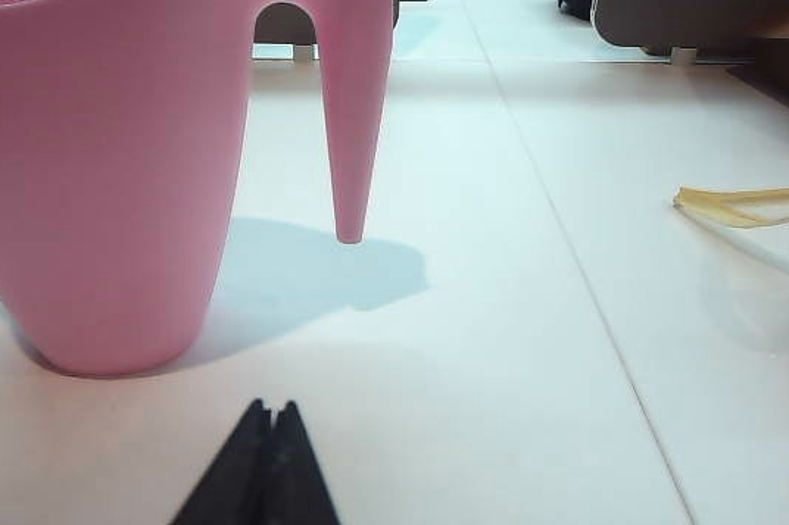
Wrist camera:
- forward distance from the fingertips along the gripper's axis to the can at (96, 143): 13.9 centimetres
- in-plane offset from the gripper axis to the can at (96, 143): left: 7.8 centimetres, down: 3.2 centimetres
